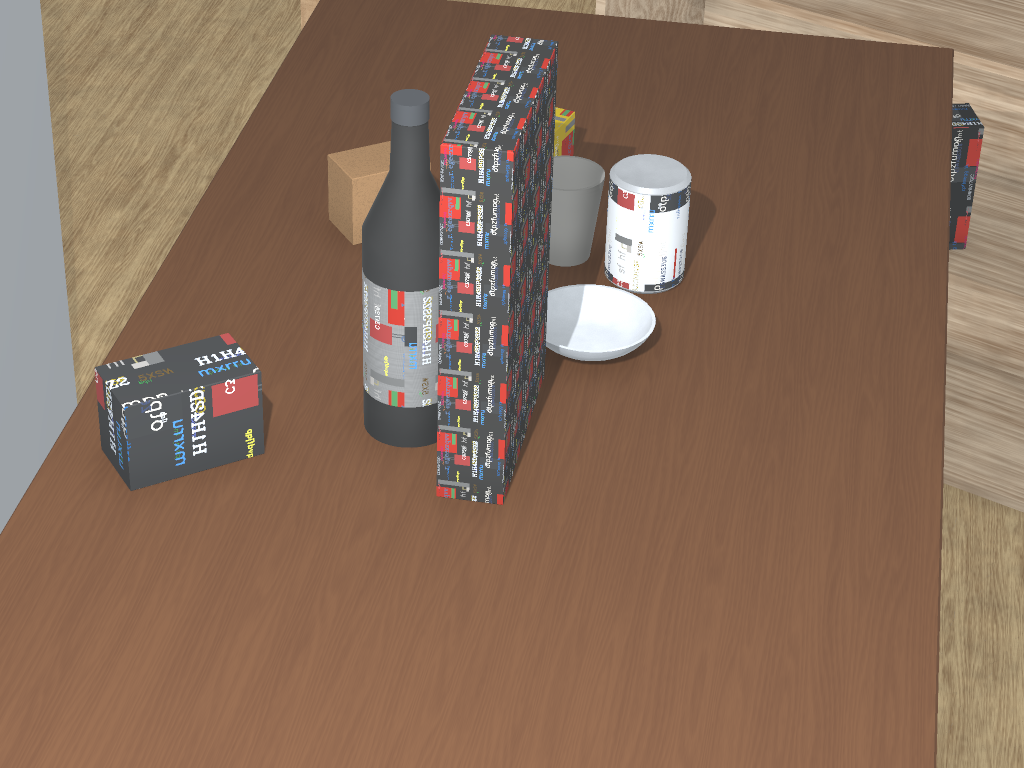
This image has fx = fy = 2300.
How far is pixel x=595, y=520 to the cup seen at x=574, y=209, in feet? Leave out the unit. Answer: 1.3
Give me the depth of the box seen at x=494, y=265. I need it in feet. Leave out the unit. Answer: 5.6
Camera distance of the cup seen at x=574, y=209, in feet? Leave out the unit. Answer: 6.9
